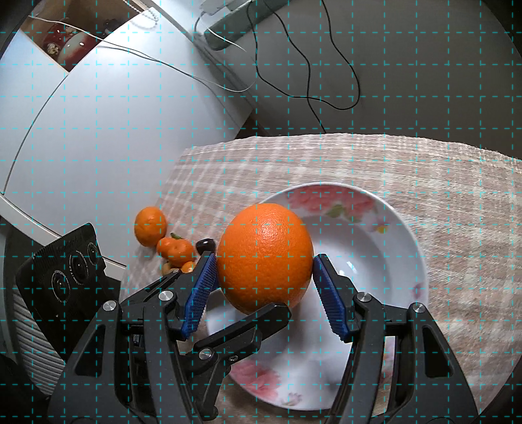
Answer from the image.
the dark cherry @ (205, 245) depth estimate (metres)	0.231
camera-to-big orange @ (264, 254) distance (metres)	0.102
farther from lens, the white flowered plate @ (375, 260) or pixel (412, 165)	pixel (412, 165)
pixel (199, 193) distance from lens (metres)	0.328
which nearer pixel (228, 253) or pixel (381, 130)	pixel (228, 253)
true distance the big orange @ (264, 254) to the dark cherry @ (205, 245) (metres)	0.147
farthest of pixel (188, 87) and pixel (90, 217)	pixel (188, 87)
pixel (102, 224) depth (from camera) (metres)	0.360
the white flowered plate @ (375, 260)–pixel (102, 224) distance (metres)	0.513
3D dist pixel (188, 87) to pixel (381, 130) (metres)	0.554
